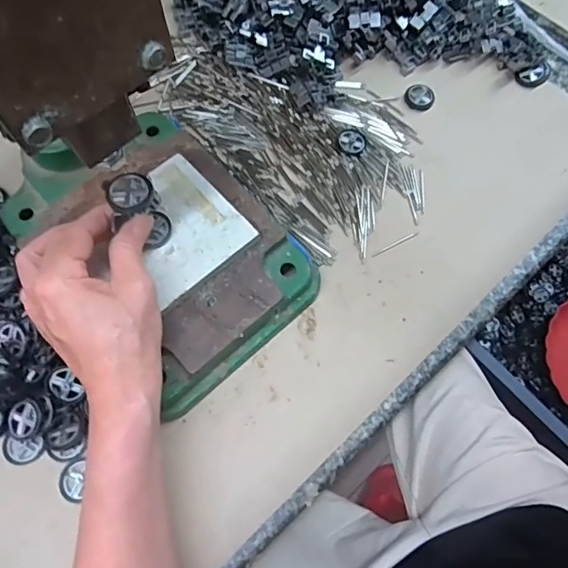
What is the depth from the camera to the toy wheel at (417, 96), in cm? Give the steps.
Opposite edges: (403, 97), (435, 97)
True span across the line of sight: about 3.0 cm
Apparent span = 435 - 403 = 32 px
Focal length: about 480 px
Depth = focal length * true span / apparent span = 480 * 3.0 / 32 = 45.0 cm
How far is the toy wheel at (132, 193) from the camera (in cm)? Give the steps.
Opposite edges: (105, 193), (154, 193)
True span across the line of sight: about 3.0 cm
Apparent span = 154 - 105 = 49 px
Depth = focal length * true span / apparent span = 480 * 3.0 / 49 = 29.4 cm
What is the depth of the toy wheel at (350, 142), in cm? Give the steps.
Opposite edges: (336, 142), (367, 142)
True span across the line of sight: about 2.8 cm
Apparent span = 367 - 336 = 31 px
Depth = focal length * true span / apparent span = 480 * 2.8 / 31 = 43.4 cm
